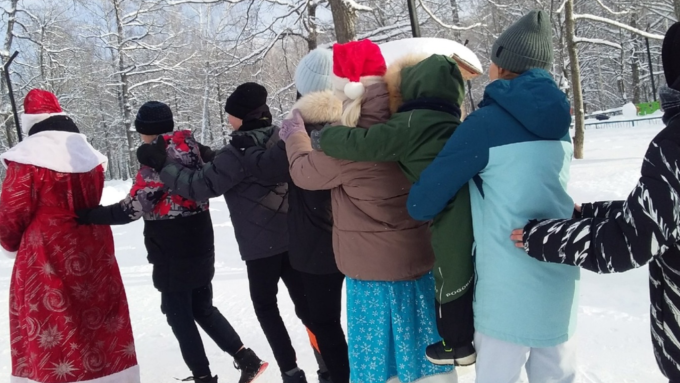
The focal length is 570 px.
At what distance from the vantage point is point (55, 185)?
10.6 ft

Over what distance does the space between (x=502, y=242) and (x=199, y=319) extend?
2035mm

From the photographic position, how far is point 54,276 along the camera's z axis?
3.18 m

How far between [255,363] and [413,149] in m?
1.88

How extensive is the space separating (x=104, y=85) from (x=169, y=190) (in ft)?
73.9

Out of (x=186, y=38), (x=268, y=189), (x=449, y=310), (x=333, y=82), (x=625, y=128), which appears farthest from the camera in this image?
(x=186, y=38)

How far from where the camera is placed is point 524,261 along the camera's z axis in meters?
1.94

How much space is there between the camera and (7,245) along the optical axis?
321 centimetres

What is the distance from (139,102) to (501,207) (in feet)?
85.4

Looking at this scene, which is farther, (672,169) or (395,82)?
(395,82)

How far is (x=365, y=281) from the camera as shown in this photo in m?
2.35

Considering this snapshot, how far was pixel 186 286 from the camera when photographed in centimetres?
316

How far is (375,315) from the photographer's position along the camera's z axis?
232 cm

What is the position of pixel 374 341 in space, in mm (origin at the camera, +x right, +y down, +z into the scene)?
(144, 616, 2322)

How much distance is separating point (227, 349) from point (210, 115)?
103 ft

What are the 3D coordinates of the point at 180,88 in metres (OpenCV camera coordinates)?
(-7.13, -4.60, 25.30)

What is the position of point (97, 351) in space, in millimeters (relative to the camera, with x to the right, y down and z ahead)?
(-1413, 930, 3256)

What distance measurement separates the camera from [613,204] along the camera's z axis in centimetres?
210

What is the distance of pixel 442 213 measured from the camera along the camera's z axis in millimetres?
2072

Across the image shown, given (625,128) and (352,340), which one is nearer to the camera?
(352,340)

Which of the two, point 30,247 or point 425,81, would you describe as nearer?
point 425,81

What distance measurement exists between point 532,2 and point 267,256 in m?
20.4

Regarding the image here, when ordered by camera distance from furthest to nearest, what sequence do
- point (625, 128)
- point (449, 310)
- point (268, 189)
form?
point (625, 128)
point (268, 189)
point (449, 310)
